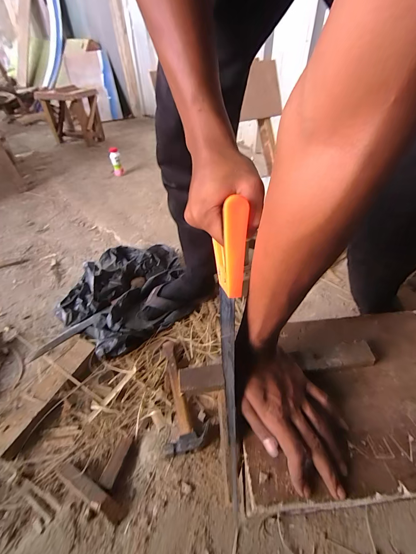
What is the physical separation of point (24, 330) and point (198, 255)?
1.772 ft

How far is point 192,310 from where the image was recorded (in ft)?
2.51

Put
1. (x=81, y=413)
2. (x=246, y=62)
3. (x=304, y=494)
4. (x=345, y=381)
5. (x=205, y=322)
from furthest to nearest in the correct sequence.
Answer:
1. (x=205, y=322)
2. (x=81, y=413)
3. (x=246, y=62)
4. (x=345, y=381)
5. (x=304, y=494)

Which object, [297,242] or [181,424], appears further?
[181,424]

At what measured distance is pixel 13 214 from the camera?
125.7 centimetres

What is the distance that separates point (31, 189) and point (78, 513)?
1519 mm

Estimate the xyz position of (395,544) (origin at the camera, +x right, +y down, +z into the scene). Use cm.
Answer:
(28.0, 40.0, 39.9)

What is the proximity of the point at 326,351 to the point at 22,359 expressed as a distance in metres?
0.73

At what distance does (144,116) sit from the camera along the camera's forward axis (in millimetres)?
2286

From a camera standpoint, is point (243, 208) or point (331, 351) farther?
point (331, 351)

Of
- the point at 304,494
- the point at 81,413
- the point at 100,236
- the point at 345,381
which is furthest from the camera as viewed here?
the point at 100,236

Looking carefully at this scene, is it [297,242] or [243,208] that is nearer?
[297,242]

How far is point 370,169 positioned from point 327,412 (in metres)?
0.28

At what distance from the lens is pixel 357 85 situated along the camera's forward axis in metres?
0.12

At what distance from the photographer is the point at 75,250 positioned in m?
1.06

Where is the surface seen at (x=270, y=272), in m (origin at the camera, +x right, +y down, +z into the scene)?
(0.053, -0.003, 0.230)

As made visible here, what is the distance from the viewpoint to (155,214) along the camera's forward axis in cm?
118.1

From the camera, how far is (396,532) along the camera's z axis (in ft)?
1.34

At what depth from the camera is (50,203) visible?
1.33 m

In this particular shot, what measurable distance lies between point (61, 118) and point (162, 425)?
88.43 inches

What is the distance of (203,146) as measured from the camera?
275mm

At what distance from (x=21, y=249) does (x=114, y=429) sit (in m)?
0.85

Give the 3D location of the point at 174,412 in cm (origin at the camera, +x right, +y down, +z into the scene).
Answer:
(-6.9, 28.1, 55.4)
